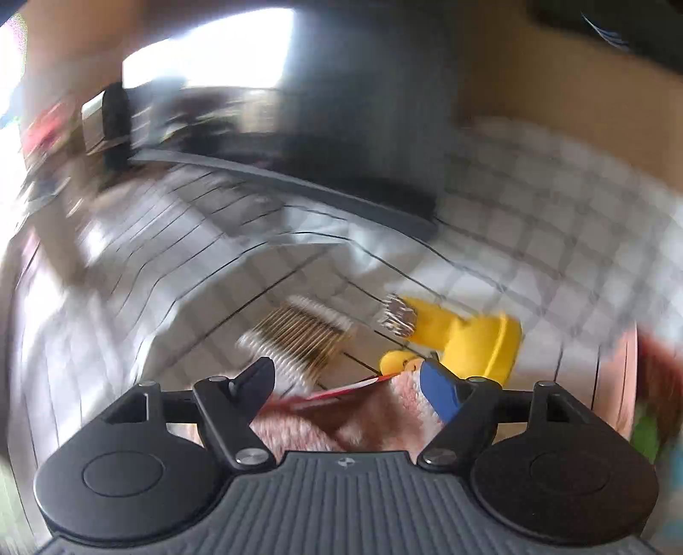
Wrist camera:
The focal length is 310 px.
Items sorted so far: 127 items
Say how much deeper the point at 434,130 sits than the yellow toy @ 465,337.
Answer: It's 2.9 cm deeper.
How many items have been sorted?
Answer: So far, 127 items have been sorted.
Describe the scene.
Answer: A black gripper is in the foreground, over a surface covered with a white cloth with a dark grid pattern. A bright yellow object, a small clear packet and some pinkish fabric lie near the gripper. A large dark screen stands behind them, and the background is blurry.
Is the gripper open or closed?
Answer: It is open.
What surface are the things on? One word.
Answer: Tablecloth
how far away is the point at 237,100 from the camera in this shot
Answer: Around 34.4 cm.
